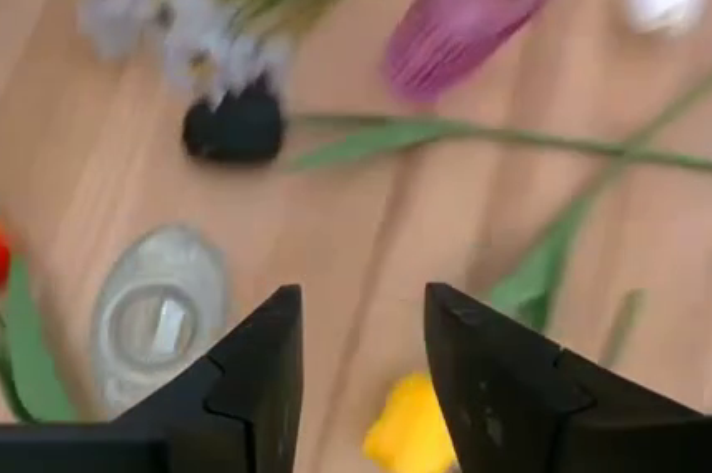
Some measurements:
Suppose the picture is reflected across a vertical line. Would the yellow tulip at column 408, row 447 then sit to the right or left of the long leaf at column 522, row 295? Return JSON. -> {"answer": "right"}
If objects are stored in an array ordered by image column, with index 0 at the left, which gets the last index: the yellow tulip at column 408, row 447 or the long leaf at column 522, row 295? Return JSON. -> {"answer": "the long leaf"}
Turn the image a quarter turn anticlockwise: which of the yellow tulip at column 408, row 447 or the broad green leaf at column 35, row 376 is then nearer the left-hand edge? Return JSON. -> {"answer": "the broad green leaf"}
